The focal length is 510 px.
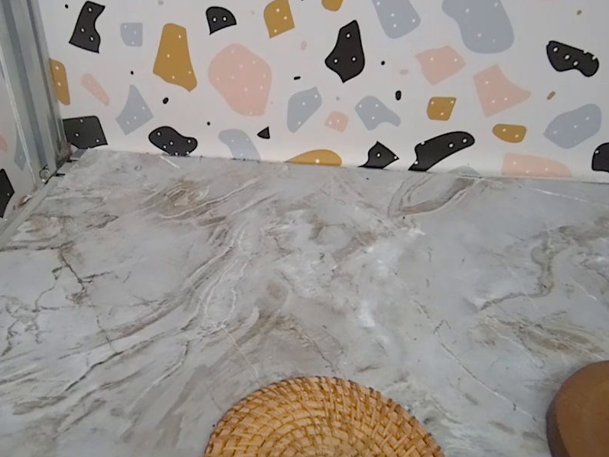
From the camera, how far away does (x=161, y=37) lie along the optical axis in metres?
0.47

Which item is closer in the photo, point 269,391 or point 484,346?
point 269,391

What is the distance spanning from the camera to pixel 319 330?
304 millimetres

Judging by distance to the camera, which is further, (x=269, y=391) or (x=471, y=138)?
(x=471, y=138)

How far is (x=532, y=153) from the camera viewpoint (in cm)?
51.4

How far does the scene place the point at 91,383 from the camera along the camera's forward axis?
0.25 metres

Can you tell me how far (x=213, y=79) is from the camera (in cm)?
48.7

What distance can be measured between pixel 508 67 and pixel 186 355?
0.35 meters

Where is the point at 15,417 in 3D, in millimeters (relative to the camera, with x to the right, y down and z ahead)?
(-146, 89, 229)

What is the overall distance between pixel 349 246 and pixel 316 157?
0.16 m

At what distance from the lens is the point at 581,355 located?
30.6 cm

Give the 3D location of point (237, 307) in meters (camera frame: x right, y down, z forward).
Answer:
(-0.043, 0.046, 0.313)

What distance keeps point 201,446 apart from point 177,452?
0.01 meters

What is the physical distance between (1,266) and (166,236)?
0.12 m

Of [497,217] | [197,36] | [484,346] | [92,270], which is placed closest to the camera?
[484,346]

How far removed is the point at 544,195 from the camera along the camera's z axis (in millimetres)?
453

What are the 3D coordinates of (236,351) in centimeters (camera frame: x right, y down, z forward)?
(-3.9, 6.5, 28.3)

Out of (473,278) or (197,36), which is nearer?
(473,278)

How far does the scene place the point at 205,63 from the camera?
48.0 cm

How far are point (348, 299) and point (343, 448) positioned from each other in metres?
0.11

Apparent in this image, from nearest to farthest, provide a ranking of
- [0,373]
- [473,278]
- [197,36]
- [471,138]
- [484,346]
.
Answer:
[0,373], [484,346], [473,278], [197,36], [471,138]

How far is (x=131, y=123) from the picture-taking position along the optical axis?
0.51 metres

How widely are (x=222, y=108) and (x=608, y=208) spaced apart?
31.8cm
